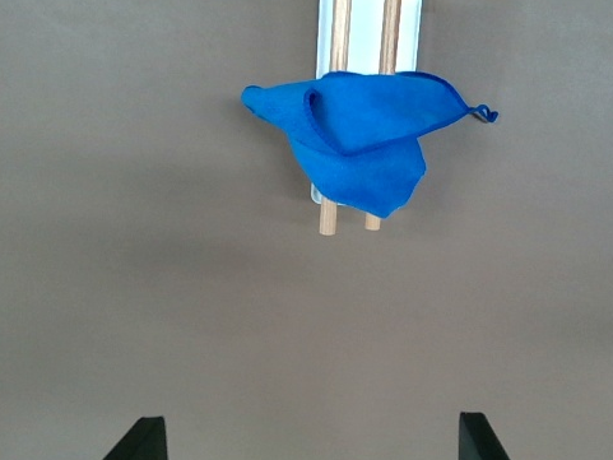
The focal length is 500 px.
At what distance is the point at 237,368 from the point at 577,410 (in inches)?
17.12

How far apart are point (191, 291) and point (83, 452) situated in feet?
0.992

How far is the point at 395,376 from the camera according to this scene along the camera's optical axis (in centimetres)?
61.4

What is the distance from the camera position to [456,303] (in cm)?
57.9

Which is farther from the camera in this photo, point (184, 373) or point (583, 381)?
point (184, 373)

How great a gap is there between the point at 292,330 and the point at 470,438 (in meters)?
0.498

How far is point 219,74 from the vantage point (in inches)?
21.93

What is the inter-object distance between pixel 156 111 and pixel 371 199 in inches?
11.19

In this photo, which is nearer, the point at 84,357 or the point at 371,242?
the point at 371,242

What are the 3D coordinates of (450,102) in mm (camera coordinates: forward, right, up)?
(478, 142, 126)

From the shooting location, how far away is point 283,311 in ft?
2.014

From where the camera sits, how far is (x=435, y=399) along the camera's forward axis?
61.4 cm

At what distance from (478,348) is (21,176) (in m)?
0.592

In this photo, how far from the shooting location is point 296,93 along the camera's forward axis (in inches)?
15.99

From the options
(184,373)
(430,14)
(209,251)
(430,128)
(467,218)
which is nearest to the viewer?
(430,128)

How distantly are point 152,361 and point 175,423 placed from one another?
9.5 centimetres

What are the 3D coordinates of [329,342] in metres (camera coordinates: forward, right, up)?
(0.615, 0.029, -0.140)

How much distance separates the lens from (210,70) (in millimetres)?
557

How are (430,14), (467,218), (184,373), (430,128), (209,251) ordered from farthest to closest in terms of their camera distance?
(184,373)
(209,251)
(467,218)
(430,14)
(430,128)

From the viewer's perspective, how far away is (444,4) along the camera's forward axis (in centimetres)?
50.6

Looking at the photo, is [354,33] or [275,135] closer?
[354,33]

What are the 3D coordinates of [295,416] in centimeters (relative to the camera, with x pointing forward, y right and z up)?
(64.8, -1.4, -24.4)

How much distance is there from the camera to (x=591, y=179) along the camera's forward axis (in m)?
0.523
